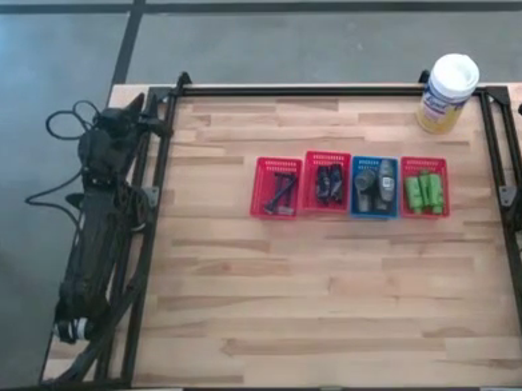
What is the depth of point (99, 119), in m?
0.89
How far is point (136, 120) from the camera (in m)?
0.99
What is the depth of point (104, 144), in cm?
82.3
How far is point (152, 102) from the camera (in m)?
0.97
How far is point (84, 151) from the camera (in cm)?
82.0
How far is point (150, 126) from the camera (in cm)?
90.9
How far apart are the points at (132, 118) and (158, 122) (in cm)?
11.5
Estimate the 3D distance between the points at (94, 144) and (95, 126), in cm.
9.3
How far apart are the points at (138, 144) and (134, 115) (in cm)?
8.8
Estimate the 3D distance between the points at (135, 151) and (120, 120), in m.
0.08
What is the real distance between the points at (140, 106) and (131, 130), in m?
0.10
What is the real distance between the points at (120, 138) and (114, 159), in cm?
6.6
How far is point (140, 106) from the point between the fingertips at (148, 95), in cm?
3.1
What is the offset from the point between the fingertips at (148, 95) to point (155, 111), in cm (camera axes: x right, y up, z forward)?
2.2, -3.9, -1.8
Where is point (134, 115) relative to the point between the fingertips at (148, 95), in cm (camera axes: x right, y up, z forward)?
-3.0, -4.8, -1.1
